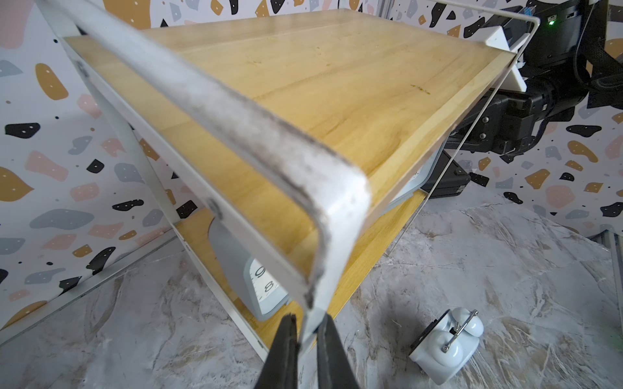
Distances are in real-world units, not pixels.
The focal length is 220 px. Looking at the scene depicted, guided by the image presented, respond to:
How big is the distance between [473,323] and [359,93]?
31.0cm

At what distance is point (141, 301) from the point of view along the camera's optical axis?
34.7cm

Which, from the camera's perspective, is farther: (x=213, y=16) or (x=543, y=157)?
(x=543, y=157)

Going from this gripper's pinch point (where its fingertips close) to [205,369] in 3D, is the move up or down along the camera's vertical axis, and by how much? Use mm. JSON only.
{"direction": "down", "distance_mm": 164}

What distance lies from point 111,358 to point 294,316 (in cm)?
36.5

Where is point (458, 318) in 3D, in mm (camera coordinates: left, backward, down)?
(-196, -282, 140)

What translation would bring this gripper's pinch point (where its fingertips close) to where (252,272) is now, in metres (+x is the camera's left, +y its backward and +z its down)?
(0.038, -0.054, -0.006)

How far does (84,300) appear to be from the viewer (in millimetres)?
342

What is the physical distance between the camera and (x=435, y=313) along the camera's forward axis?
14.72 inches

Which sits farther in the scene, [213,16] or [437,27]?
[437,27]

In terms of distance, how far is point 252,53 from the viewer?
13.6 cm

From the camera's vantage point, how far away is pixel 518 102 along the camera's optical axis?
257mm

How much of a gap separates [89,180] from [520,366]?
0.696 meters

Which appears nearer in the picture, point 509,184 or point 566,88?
point 566,88

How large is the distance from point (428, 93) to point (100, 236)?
0.489m

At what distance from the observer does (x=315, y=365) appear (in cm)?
31.2

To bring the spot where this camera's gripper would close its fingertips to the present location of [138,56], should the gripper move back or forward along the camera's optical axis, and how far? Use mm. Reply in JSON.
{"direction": "back", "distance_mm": 40}

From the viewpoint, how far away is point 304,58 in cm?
13.7

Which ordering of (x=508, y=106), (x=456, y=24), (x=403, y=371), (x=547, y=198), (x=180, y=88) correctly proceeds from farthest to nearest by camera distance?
(x=547, y=198), (x=456, y=24), (x=403, y=371), (x=508, y=106), (x=180, y=88)

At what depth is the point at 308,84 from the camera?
4.57 inches

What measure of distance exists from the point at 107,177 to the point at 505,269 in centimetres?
73.2

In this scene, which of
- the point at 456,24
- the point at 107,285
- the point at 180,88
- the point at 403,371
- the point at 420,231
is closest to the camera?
the point at 180,88

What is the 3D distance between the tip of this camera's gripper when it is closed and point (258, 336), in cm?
11.4

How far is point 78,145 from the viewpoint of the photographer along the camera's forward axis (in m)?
0.285

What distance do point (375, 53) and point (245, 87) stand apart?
107 mm

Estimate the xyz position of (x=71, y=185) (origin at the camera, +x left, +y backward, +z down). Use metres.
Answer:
(0.326, -0.300, -0.023)

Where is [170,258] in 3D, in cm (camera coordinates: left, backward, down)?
(24.9, -39.6, 9.5)
